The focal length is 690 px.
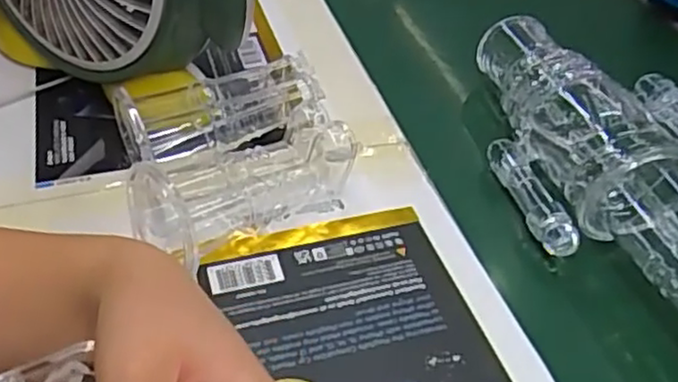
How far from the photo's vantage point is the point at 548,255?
44.2cm

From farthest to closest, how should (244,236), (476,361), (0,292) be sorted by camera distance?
(244,236) > (476,361) > (0,292)

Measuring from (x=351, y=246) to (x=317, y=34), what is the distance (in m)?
0.251

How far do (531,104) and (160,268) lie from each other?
304mm

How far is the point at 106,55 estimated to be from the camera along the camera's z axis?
0.461m

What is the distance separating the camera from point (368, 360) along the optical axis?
0.378 meters

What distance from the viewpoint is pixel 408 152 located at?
489 mm

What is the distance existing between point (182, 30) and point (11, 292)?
0.212 meters

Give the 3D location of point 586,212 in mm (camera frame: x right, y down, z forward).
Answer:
(148, 11, 445)

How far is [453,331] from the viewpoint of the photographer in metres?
0.391

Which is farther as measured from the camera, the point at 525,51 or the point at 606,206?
the point at 525,51

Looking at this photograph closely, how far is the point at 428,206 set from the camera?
1.511 ft

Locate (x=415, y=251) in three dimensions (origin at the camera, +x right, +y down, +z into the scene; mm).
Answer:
(44, 35, 428)

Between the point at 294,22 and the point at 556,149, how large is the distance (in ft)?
0.886

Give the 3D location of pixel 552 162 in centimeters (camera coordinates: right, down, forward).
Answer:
(13.8, -2.1, 47.5)

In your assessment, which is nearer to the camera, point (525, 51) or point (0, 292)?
point (0, 292)

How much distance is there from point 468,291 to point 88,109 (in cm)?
29.1

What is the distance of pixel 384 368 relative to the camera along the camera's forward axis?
1.229 feet

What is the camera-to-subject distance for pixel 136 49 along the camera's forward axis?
0.443 metres

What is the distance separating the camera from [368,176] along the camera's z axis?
470 mm

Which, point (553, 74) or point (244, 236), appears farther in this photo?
point (553, 74)

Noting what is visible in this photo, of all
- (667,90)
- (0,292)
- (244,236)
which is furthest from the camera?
(667,90)
